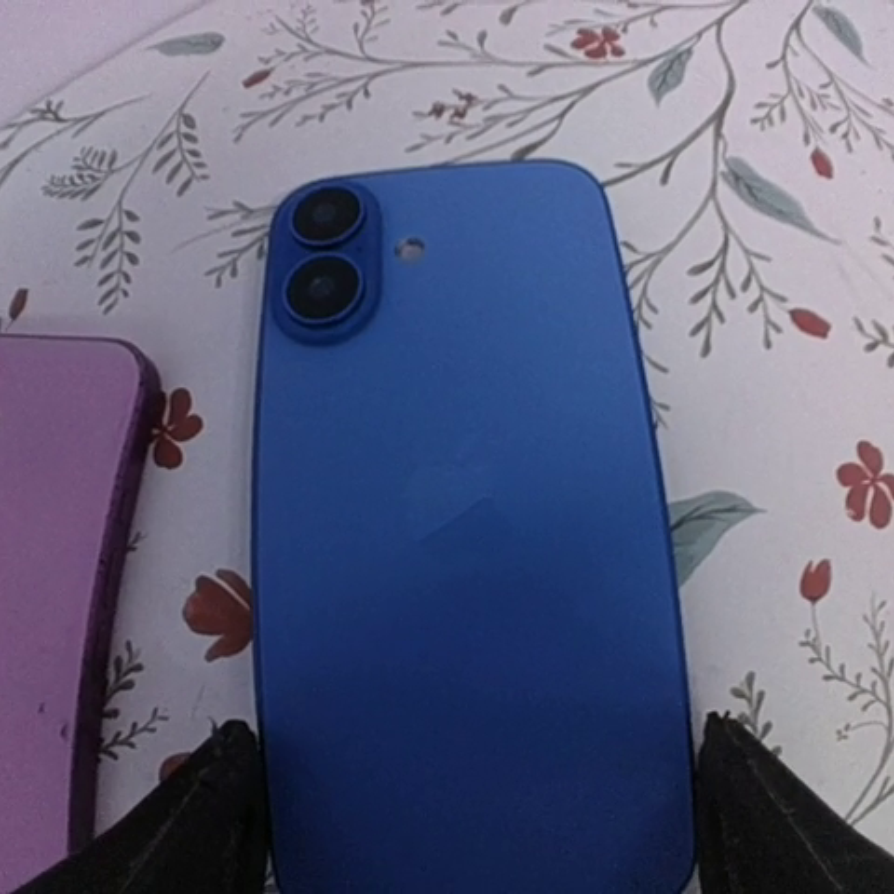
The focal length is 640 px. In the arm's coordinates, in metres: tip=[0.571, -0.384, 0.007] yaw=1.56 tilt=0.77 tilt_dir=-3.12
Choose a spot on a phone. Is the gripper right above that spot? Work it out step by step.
Phone: pixel (474, 669)
Where the gripper would land: (480, 759)
Error right in the picture ≈ -0.001 m
Error up in the picture ≈ 0.015 m
Picture right, in the arm's axes = (cos(yaw), sin(yaw)) = (cos(1.56), sin(1.56)) = (0.011, 1.000)
Picture up, in the arm's axes = (-sin(yaw), cos(yaw)) = (-1.000, 0.011)
Move = error right * picture right + error up * picture up = -0.001 * (0.011, 1.000) + 0.015 * (-1.000, 0.011) = (-0.015, -0.001) m
New position = tip + move = (0.571, -0.384) + (-0.015, -0.001) = (0.556, -0.385) m
Length of the move = sqrt((-0.015)^2 + (-0.001)^2) = 0.015 m
Lined up (within 0.02 m)? 0.015 < 0.02, so yes
